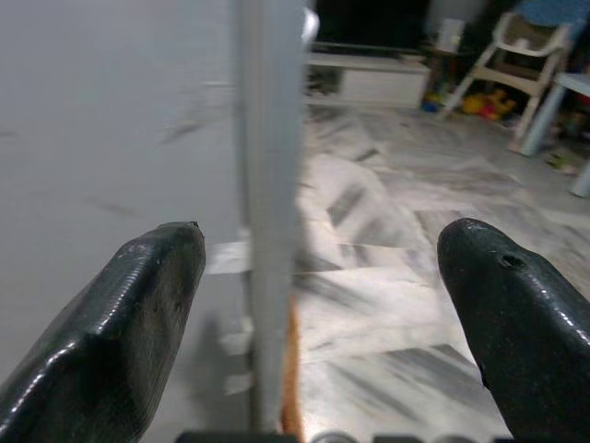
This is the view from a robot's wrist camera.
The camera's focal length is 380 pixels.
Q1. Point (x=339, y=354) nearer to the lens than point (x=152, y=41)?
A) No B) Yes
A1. A)

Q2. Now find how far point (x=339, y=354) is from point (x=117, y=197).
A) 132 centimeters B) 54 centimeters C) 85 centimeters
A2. C)

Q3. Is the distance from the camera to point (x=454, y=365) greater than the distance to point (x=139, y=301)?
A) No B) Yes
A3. B)

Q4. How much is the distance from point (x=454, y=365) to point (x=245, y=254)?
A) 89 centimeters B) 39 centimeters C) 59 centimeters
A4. A)

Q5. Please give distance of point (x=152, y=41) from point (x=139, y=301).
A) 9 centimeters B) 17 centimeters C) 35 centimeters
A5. B)

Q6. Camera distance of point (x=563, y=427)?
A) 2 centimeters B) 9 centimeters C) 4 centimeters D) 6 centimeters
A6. D)

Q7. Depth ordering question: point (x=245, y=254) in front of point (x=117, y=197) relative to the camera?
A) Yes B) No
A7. B)

